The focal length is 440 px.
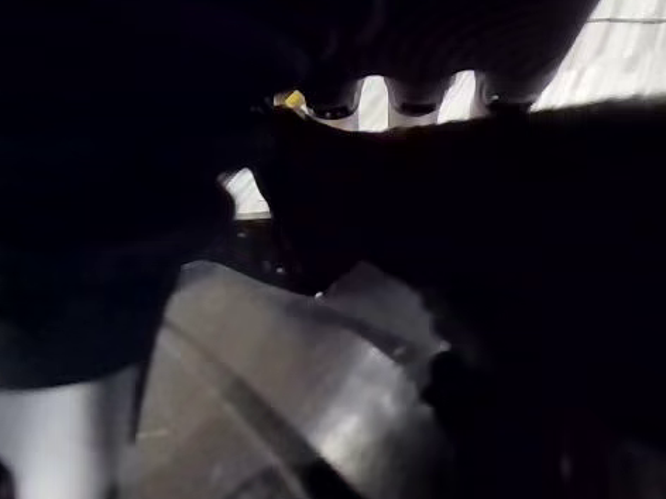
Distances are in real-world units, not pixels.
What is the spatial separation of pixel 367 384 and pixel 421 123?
0.209 feet

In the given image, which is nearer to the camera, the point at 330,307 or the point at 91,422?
the point at 91,422

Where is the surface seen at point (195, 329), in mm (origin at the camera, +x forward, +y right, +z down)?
(133, -41, 24)

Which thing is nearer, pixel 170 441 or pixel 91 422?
pixel 91 422

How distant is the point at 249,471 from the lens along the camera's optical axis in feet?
0.334

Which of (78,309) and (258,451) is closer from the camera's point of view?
(78,309)

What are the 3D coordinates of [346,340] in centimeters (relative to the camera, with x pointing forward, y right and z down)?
(11.6, 0.4, 2.4)

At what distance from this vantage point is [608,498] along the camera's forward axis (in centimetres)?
8.3

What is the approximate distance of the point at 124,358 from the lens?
2.39 inches

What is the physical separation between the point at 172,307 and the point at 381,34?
0.348 ft

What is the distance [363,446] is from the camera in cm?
10.3

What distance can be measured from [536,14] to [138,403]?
0.082 metres

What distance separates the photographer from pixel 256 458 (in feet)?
0.342

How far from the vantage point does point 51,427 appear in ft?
0.204

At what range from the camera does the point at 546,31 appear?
2.70 inches

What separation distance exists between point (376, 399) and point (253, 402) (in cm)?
3.2

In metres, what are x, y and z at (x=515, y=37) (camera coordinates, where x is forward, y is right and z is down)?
(0.068, 0.027, -0.032)

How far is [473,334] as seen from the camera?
98 millimetres

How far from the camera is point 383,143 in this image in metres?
0.099

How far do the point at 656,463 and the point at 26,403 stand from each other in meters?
0.106

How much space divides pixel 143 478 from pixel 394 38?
10.3cm
